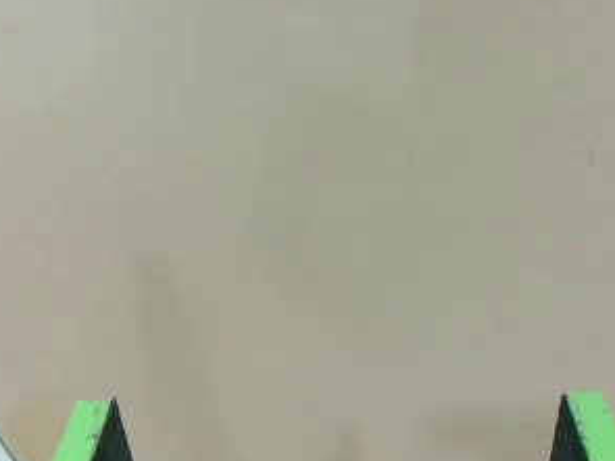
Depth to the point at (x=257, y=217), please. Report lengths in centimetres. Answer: 46.9 centimetres
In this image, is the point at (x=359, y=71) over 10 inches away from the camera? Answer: yes
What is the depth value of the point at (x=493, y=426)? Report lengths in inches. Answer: 15.9 inches
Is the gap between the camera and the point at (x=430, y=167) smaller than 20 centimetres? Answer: no
